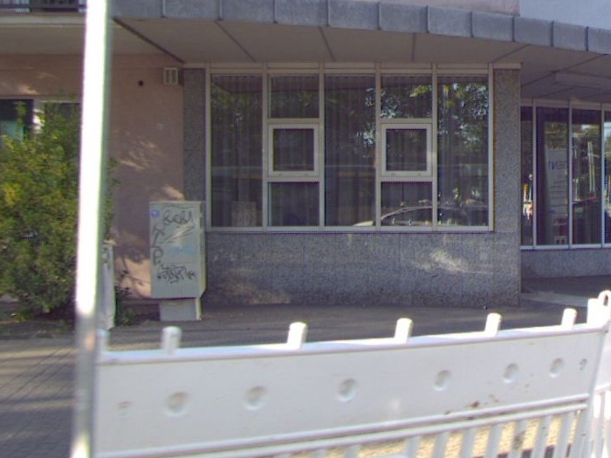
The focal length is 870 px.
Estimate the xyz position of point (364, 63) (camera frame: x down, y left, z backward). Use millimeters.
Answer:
(-2056, -772, -11121)

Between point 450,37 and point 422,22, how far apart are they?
2.18 ft

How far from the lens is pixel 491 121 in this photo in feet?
35.7

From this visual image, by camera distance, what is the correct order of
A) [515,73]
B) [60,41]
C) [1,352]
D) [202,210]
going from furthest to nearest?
[515,73], [60,41], [202,210], [1,352]

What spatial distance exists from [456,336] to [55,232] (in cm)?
413

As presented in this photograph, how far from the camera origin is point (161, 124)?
11.4 metres

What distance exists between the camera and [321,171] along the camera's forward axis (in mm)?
11193

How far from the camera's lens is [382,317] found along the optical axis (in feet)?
32.0

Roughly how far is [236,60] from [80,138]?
7.33 feet

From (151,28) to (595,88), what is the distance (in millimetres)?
7706

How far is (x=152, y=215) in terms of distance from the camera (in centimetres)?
969

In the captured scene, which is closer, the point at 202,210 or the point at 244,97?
the point at 202,210

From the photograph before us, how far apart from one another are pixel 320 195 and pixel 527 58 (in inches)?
125

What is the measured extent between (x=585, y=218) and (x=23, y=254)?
9973 millimetres

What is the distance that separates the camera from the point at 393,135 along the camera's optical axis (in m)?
11.2

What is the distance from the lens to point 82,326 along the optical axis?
9.39m

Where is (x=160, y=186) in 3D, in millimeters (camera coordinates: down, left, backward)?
(-538, 1819, -11496)

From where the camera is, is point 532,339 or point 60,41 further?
point 60,41

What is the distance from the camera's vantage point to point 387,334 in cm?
875

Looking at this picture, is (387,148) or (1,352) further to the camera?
(387,148)

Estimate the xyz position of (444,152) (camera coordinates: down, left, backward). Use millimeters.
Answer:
(-960, -1825, -11145)

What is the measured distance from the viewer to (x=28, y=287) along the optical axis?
9.09m

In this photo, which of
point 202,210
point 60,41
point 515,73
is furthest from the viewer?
point 515,73
